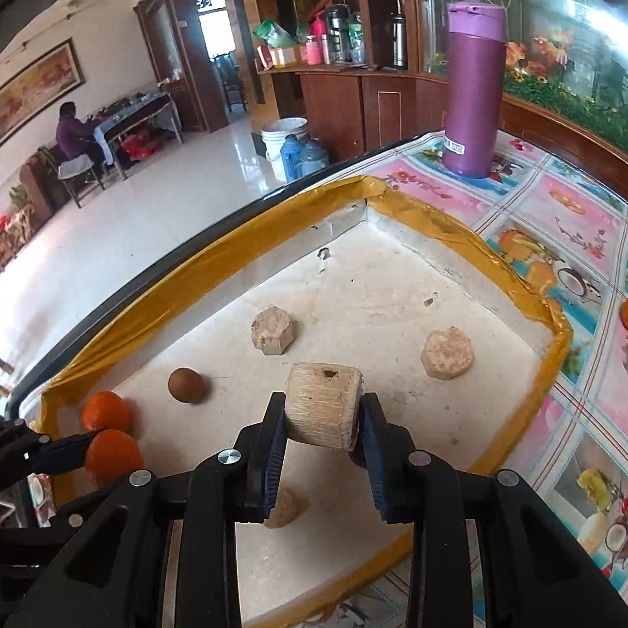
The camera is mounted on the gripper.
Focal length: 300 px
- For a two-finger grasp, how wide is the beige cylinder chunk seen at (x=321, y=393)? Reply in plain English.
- Something like 27 mm.
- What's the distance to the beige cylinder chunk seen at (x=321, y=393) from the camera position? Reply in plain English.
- Roughly 107 mm.
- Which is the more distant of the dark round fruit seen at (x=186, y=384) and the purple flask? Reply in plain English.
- The purple flask is the farther one.
